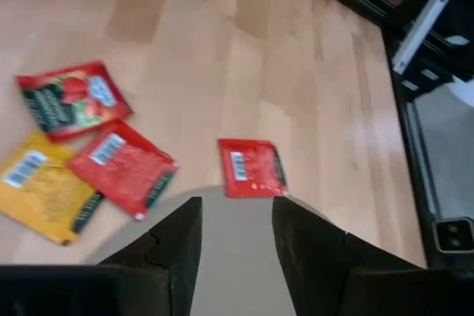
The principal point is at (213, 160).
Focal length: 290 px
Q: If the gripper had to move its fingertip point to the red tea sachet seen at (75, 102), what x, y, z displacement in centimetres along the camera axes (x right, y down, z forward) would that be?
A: (-12.9, -6.9, 13.4)
